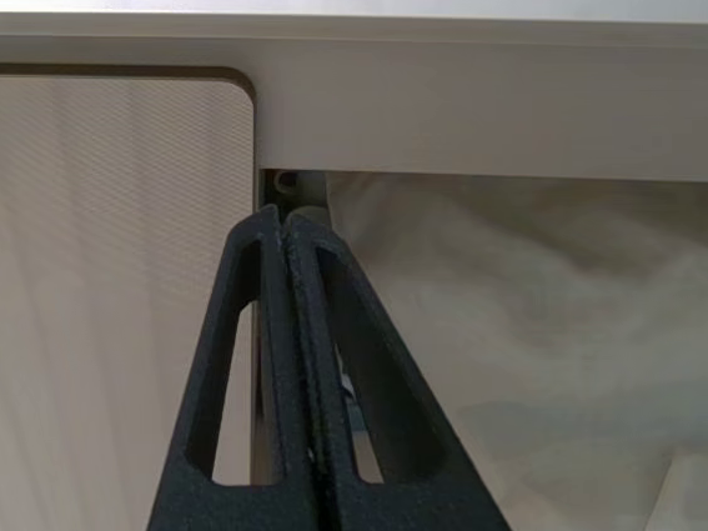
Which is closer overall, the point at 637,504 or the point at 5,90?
the point at 5,90

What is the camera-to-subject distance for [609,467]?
80.9 centimetres

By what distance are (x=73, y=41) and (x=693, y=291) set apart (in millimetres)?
563

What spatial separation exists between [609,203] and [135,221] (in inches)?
18.08

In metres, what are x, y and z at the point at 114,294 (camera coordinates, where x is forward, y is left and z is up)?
(0.545, 0.167, -0.020)

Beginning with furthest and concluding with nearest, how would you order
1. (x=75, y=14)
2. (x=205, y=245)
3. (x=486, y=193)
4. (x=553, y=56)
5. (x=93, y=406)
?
(x=486, y=193) > (x=93, y=406) > (x=205, y=245) > (x=553, y=56) > (x=75, y=14)

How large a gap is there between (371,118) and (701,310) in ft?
1.354

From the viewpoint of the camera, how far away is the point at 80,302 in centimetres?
55.0

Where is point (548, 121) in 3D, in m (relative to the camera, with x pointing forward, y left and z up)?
(0.488, -0.108, 0.082)

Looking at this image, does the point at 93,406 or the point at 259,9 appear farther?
the point at 93,406

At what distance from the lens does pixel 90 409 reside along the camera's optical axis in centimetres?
63.2

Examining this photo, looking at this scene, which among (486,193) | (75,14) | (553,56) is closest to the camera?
(75,14)

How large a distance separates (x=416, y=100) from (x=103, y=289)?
0.245 meters

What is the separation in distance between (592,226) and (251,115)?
1.383 ft

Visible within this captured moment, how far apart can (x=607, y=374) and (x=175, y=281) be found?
426mm

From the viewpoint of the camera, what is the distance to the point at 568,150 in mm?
503

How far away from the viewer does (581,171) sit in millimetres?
517

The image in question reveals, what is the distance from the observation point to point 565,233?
0.779m

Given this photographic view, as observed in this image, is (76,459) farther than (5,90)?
Yes

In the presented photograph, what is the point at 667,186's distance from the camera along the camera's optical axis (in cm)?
78.8

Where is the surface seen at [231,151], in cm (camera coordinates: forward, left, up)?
(47.2, 7.3, 6.7)

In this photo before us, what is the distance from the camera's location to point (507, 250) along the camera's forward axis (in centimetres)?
76.7

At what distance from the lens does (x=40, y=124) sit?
450 millimetres
